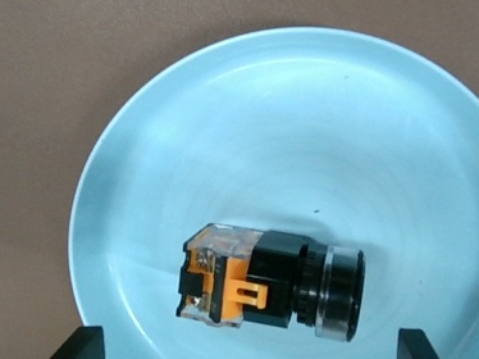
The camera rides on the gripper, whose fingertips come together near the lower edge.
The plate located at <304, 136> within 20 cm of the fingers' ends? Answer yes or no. Yes.
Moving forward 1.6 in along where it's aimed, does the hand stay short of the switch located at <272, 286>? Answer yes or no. No.
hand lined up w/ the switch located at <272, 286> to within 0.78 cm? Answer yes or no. No.
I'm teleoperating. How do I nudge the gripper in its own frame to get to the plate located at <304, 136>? Right by 1.9 cm / up by 7.2 cm / forward by 4.4 cm.
